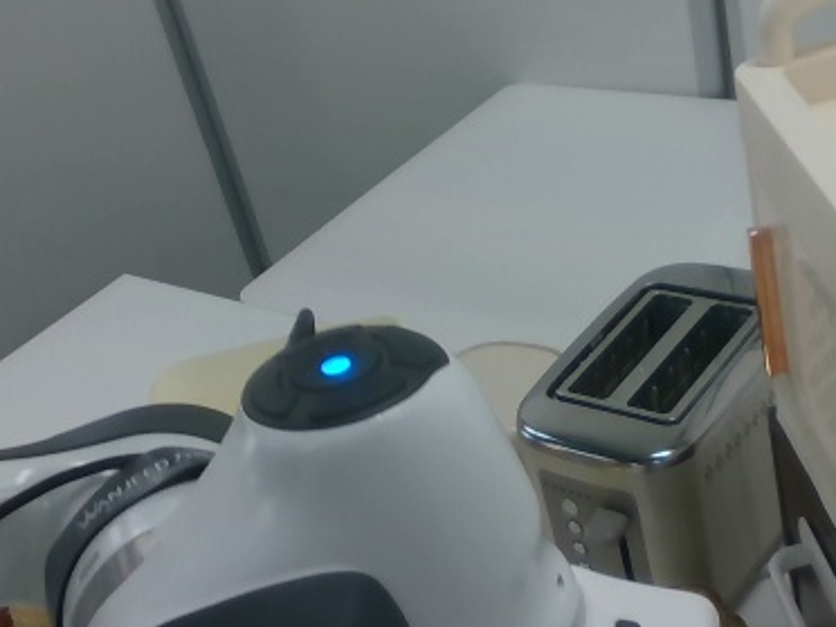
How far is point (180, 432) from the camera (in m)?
0.542
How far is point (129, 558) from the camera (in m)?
0.472
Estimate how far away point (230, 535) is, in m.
0.446
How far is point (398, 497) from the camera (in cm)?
44.5
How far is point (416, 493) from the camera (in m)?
0.447
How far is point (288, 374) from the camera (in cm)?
46.6
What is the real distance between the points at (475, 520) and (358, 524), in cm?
4.1
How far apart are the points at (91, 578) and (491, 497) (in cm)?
14.4
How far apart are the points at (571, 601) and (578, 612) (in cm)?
0.7
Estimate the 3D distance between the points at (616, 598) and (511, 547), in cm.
7.6
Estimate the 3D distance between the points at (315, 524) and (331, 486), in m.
0.015
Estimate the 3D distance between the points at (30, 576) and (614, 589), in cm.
23.0
